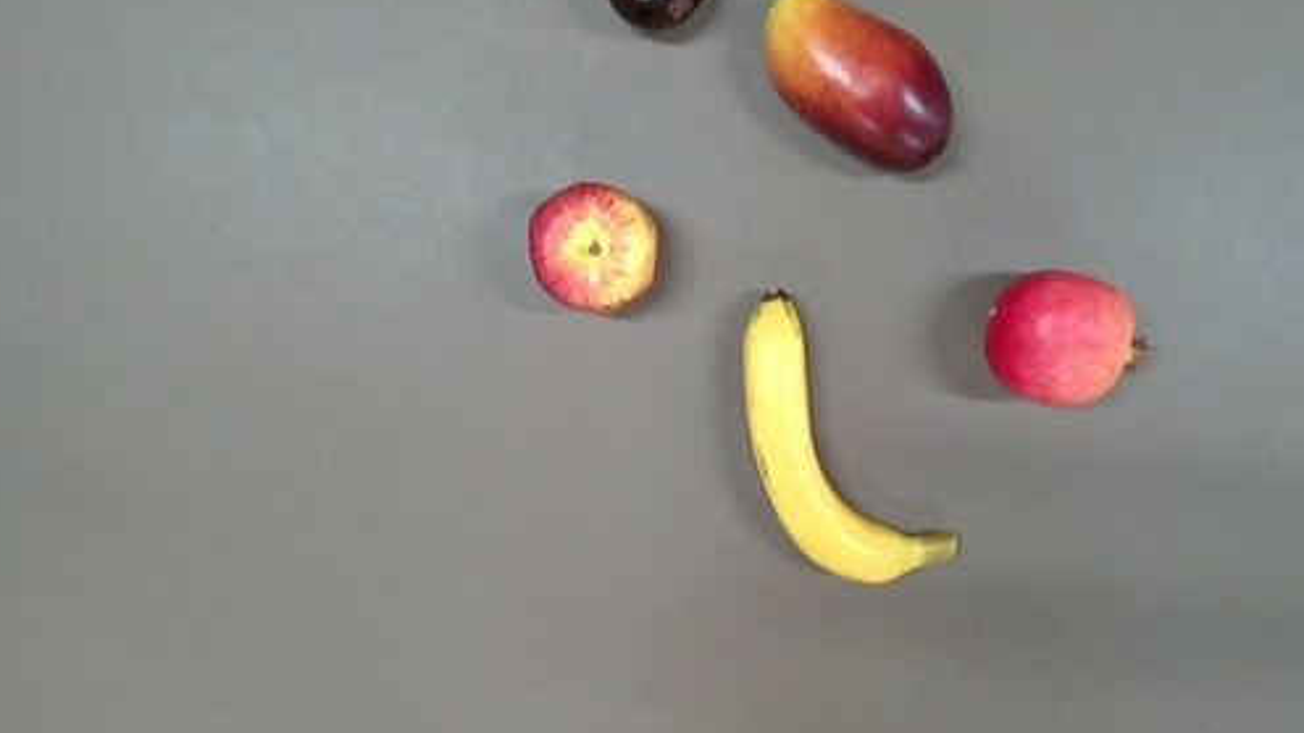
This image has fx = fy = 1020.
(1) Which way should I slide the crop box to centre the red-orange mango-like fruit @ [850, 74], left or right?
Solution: Right
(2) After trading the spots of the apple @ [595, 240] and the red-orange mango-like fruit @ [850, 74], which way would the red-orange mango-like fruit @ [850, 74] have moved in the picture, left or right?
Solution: Left
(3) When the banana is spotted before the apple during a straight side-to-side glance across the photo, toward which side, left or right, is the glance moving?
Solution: Left
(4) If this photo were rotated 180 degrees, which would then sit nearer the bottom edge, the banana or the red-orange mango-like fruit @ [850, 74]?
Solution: The red-orange mango-like fruit
